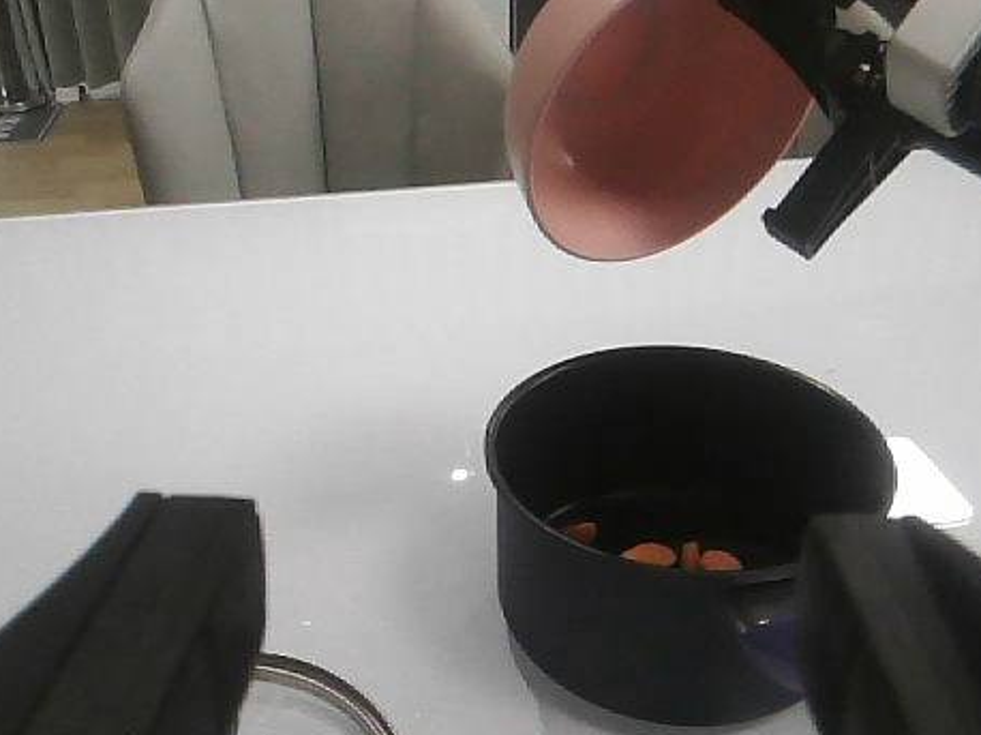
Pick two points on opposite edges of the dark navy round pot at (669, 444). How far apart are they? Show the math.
True span ≈ 17.6 cm
Opposite edges: (580, 696), (740, 357)
Span in the image = √((740 - 580)² + (696 - 357)²) = 375 px
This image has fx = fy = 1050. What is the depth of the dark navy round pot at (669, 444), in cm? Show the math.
Depth = focal length × true span / span in the image = 1050 × 17.6 / 375 = 49.3 cm
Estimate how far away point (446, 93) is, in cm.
136.1
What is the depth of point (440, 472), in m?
0.58
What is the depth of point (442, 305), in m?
0.76
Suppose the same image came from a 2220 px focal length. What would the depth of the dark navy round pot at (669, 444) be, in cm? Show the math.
Depth = focal length × true span / span in the image = 2220 × 17.6 / 375 = 104.2 cm
